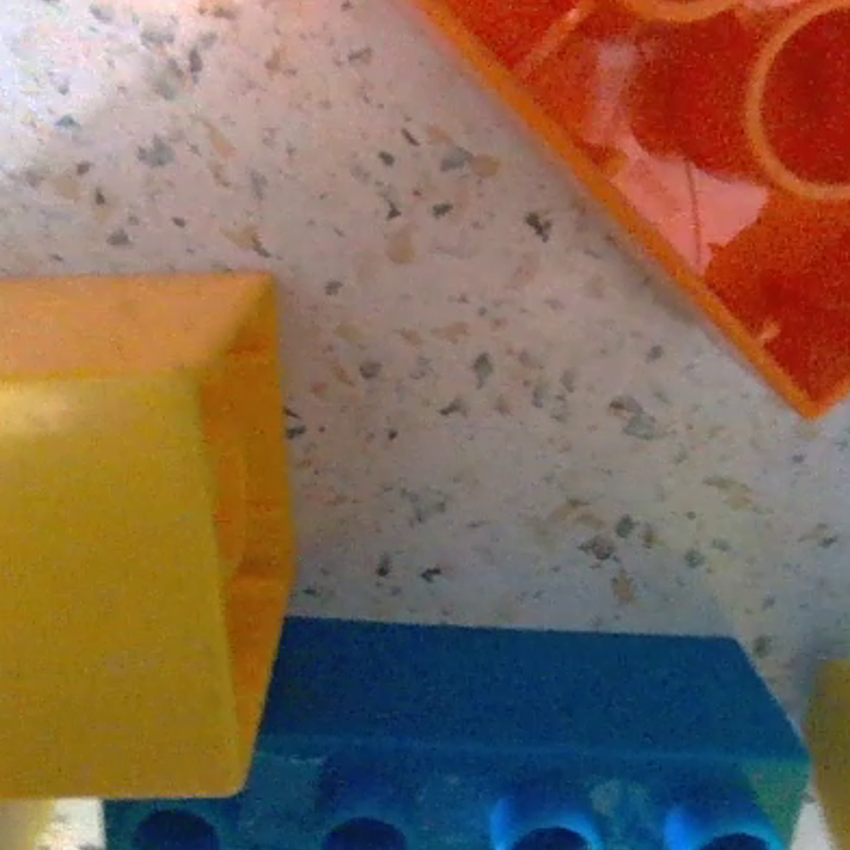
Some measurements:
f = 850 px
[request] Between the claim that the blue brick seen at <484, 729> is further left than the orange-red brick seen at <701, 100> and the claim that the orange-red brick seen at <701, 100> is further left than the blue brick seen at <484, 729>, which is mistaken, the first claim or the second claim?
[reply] the second claim
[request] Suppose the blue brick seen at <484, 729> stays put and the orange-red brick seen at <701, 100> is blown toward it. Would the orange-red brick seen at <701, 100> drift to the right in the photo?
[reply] no
